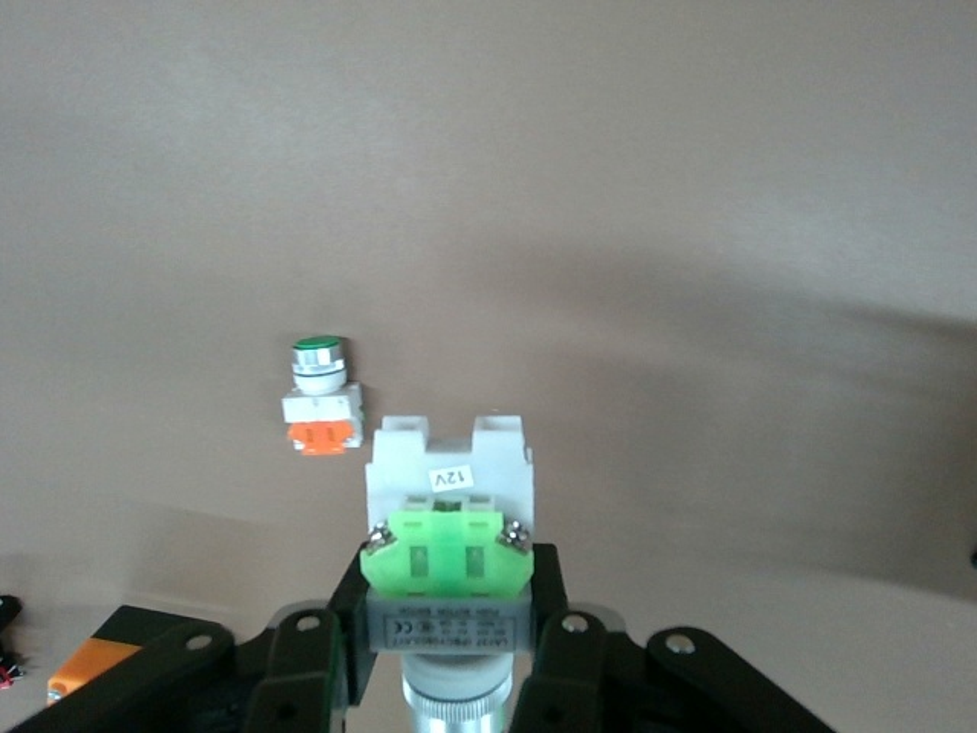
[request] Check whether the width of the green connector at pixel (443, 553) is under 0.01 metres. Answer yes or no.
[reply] No
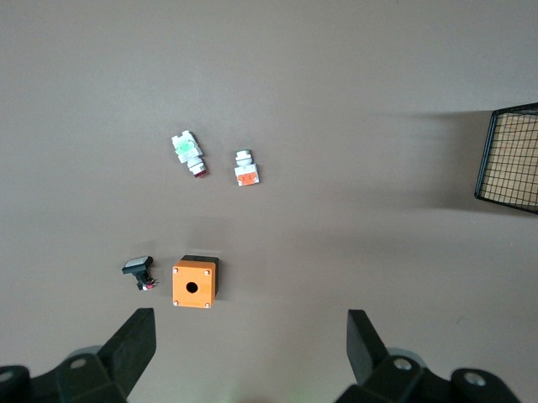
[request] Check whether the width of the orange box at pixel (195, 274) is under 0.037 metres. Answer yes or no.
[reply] No
